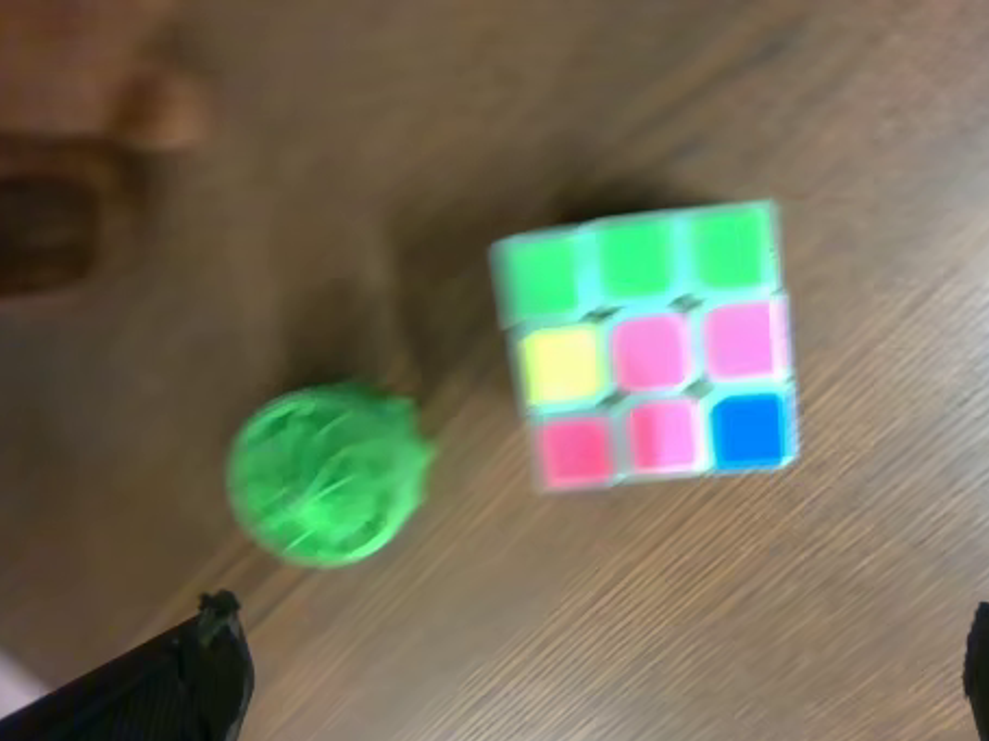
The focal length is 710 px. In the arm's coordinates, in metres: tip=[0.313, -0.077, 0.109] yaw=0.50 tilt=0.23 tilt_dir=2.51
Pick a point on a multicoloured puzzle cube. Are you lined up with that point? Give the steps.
Multicoloured puzzle cube: pixel (642, 294)
Spot straight below the gripper: (619, 481)
Gap right in the picture ≈ 0.004 m
Gap up in the picture ≈ 0.041 m
Picture right, in the arm's axes = (cos(yaw), sin(yaw)) = (cos(0.50), sin(0.50)) = (0.878, 0.479)
Picture up, in the arm's axes = (-sin(yaw), cos(yaw)) = (-0.479, 0.878)
Move = gap right × picture right + gap up × picture up = 0.004 × (0.878, 0.479) + 0.041 × (-0.479, 0.878) = (-0.016, 0.038) m
Goal = tip + move = (0.313, -0.077) + (-0.016, 0.038) = (0.297, -0.039) m
Distance to move = √((-0.016)² + 0.038²) = 0.041 m
Lined up (within 0.02 m)? 0.041 ≥ 0.02, so no
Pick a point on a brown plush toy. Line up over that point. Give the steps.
Brown plush toy: pixel (42, 96)
Spot straight below the gripper: (619, 481)
Gap right in the picture ≈ -0.141 m
Gap up in the picture ≈ 0.086 m
Picture right, in the arm's axes = (cos(yaw), sin(yaw)) = (cos(0.50), sin(0.50)) = (0.878, 0.479)
Picture up, in the arm's axes = (-sin(yaw), cos(yaw)) = (-0.479, 0.878)
Move = gap right × picture right + gap up × picture up = -0.141 × (0.878, 0.479) + 0.086 × (-0.479, 0.878) = (-0.165, 0.008) m
Goal = tip + move = (0.313, -0.077) + (-0.165, 0.008) = (0.148, -0.069) m
Distance to move = √((-0.165)² + 0.008²) = 0.165 m
Lined up before the move (within 0.02 m)? 0.165 ≥ 0.02, so no
